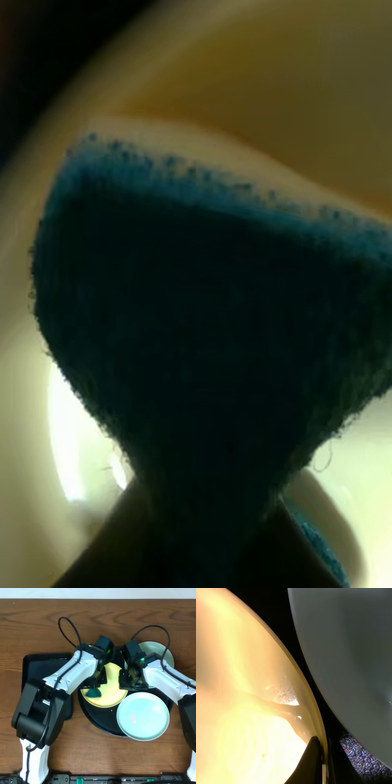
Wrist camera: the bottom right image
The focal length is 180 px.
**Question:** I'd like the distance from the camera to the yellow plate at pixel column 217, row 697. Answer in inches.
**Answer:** about 4.4 inches

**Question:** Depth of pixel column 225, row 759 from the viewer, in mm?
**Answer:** about 126 millimeters

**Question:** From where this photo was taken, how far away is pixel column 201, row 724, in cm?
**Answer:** about 12.2 centimeters

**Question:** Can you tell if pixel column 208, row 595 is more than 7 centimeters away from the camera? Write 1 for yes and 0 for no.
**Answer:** 1

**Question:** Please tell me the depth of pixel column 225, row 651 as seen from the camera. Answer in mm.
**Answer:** about 104 millimeters

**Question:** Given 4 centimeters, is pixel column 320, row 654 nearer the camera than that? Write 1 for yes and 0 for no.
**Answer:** 0

